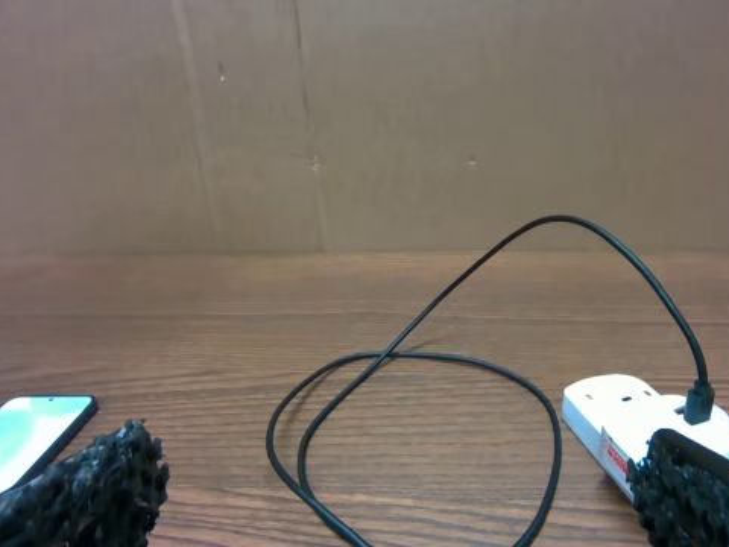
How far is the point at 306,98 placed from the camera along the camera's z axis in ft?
1.92

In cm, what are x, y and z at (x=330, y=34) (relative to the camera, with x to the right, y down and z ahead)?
(-3.7, -26.5, 54.9)

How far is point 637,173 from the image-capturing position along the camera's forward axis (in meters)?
0.55

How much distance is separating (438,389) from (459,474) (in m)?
0.09

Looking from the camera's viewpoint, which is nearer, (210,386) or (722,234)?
(210,386)

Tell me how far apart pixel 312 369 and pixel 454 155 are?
31.0cm

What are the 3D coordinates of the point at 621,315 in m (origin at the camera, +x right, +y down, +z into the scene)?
(0.250, 0.041, 0.456)

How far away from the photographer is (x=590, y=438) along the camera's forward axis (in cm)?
29.9

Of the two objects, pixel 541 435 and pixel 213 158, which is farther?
pixel 213 158

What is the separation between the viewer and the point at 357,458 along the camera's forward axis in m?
0.33

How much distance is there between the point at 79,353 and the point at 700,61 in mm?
692

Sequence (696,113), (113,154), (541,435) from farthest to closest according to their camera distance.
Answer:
(113,154)
(696,113)
(541,435)

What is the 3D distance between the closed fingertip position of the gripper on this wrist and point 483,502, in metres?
0.23

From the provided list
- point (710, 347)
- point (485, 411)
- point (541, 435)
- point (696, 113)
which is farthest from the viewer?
point (696, 113)

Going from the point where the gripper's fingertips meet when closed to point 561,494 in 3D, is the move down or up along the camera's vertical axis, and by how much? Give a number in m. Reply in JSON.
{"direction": "down", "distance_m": 0.099}

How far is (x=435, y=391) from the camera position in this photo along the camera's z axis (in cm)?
38.6

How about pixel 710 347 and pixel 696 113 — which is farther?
pixel 696 113

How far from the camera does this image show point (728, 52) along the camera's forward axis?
48.0 cm

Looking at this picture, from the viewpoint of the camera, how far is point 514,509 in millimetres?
283

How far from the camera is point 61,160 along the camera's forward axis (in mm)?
677

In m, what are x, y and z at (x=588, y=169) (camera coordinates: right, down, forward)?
(0.264, -0.122, 0.557)

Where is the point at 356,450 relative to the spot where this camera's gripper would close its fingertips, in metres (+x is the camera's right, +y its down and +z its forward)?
(-0.013, 0.087, 0.244)

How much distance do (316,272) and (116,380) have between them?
244mm

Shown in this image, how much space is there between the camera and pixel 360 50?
21.66 inches

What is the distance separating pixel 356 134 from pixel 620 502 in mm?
463

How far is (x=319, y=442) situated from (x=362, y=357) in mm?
101

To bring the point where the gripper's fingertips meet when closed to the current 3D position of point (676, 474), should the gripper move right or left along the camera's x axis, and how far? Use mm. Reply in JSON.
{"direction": "right", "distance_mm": 45}
